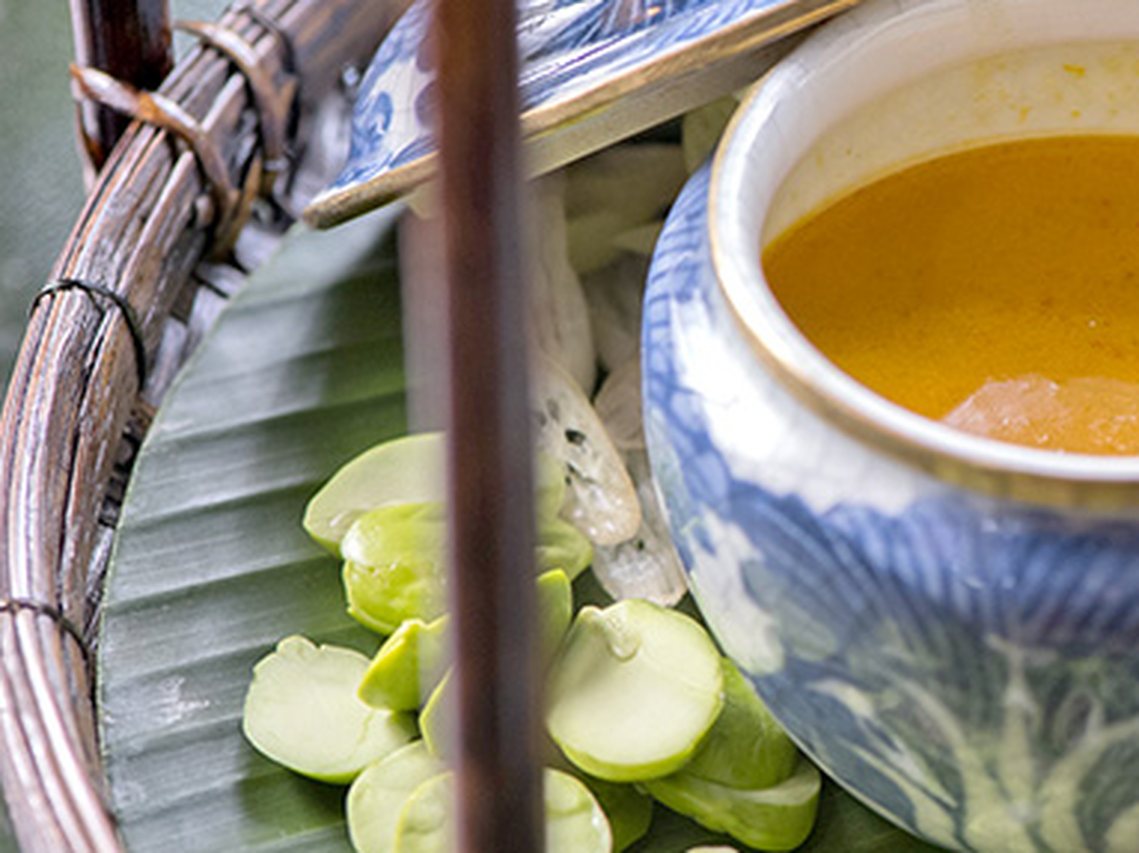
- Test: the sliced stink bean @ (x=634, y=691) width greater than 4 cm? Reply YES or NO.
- NO
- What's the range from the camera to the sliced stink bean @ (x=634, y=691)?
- 42.7 cm
